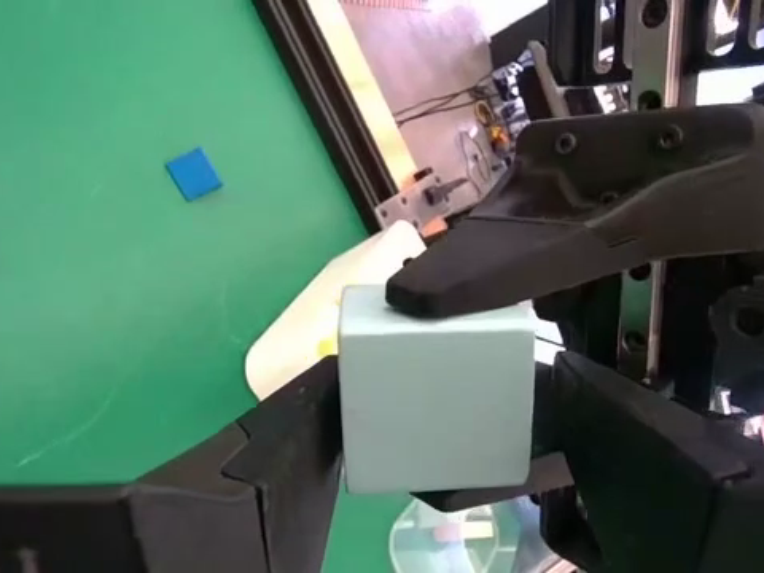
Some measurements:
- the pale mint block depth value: 3.3 in
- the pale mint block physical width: 1.3 in
